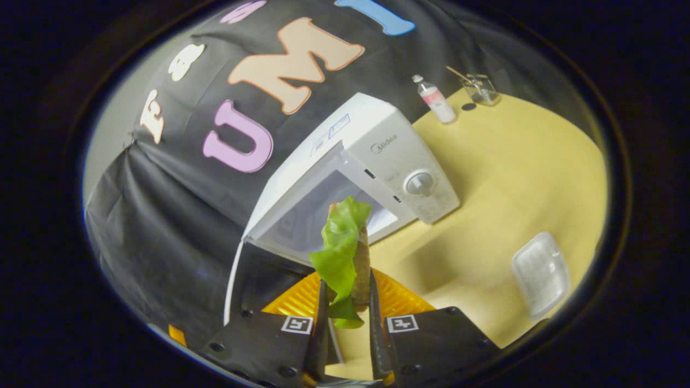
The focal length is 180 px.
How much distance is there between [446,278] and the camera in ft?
0.72

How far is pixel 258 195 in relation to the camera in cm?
67.6

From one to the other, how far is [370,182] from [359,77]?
40.2cm

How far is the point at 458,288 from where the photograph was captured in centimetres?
19.1

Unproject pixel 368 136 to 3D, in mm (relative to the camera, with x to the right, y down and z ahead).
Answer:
(26, -74, 186)

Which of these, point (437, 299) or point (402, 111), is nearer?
point (437, 299)

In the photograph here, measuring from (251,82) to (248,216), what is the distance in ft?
2.04

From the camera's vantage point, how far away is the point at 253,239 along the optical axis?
1.063 feet

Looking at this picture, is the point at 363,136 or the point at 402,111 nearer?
the point at 363,136

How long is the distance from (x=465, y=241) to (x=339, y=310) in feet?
0.83

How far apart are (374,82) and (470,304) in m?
0.64

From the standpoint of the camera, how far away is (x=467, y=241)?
9.11 inches

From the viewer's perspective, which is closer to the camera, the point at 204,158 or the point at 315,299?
the point at 315,299

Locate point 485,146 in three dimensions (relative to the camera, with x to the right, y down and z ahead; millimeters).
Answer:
(327, -130, 293)

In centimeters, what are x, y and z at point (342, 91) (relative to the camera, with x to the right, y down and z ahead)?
(-0.8, -34.8, 43.6)

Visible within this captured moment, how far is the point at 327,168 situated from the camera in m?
0.24

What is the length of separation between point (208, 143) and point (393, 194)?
0.66 metres

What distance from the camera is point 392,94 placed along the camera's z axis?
451 mm

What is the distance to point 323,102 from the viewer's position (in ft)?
1.50

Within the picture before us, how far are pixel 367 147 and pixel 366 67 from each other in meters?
0.41

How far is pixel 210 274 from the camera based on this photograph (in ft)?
2.31

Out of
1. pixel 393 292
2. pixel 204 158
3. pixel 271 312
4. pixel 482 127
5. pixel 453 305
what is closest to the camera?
pixel 271 312

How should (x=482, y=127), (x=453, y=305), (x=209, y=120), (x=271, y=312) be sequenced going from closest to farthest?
(x=271, y=312) → (x=453, y=305) → (x=482, y=127) → (x=209, y=120)
